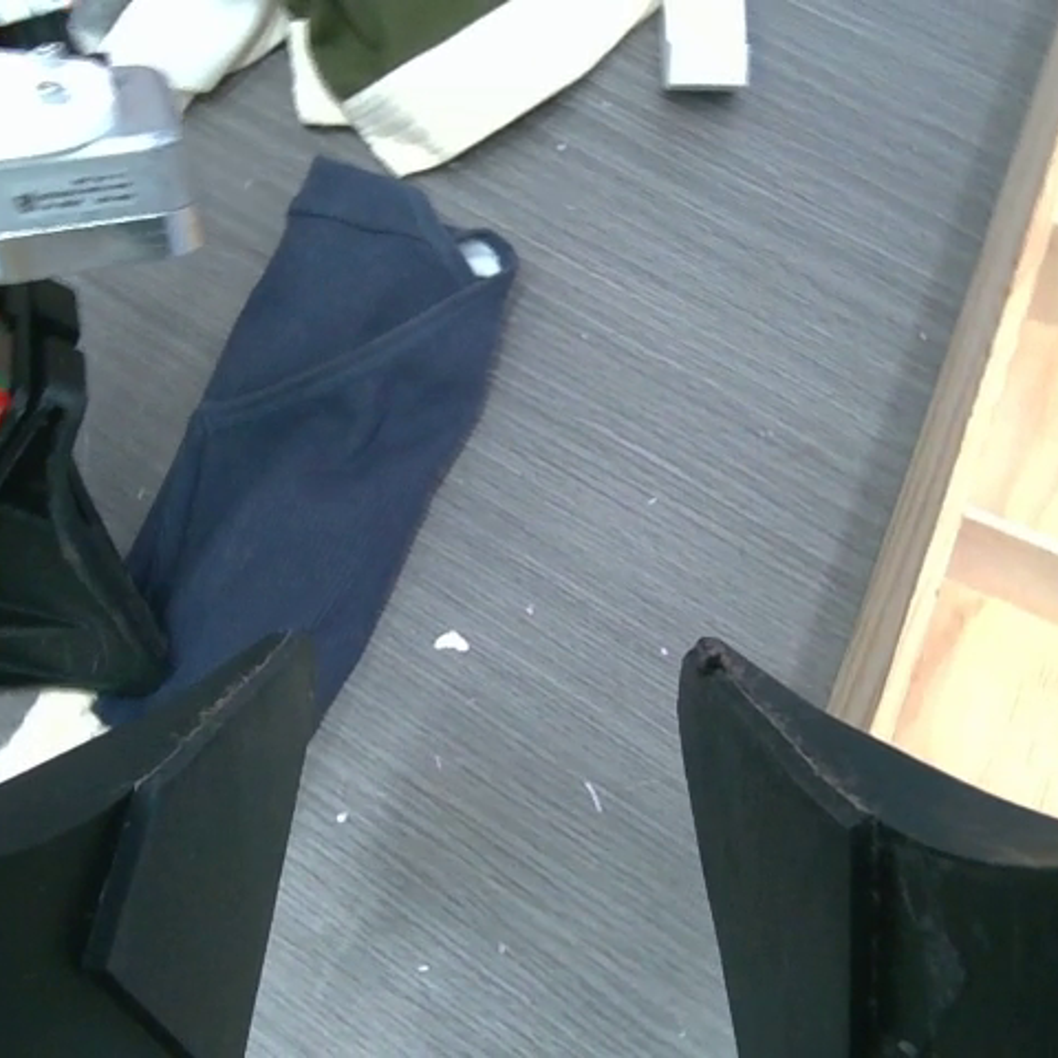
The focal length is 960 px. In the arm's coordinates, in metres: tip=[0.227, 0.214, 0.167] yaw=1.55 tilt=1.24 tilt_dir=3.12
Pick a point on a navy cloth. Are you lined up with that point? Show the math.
Navy cloth: pixel (333, 424)
Where the gripper would land if lowered vertically: (488, 777)
Error right in the image ~ -0.051 m
Error up in the image ~ 0.108 m
Image right, in the arm's axes = (cos(yaw), sin(yaw)) = (cos(1.55), sin(1.55)) = (0.021, 1.000)
Image up, in the arm's axes = (-sin(yaw), cos(yaw)) = (-1.000, 0.021)
Move = error right * image right + error up * image up = -0.051 * (0.021, 1.000) + 0.108 * (-1.000, 0.021) = (-0.109, -0.049) m
Target = tip + move = (0.227, 0.214) + (-0.109, -0.049) = (0.118, 0.165) m
Distance to move = sqrt((-0.109)**2 + (-0.049)**2) = 0.120 m
Lined up (within 0.02 m)? 0.120 >= 0.02, so no
